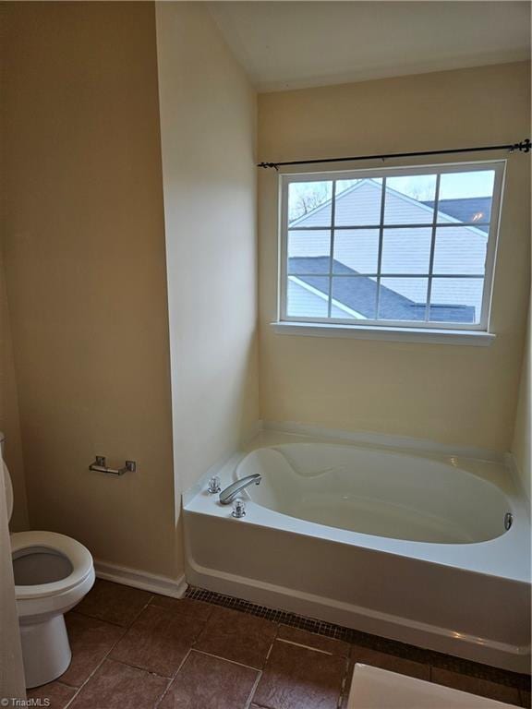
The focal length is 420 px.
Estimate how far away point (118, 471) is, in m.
1.882
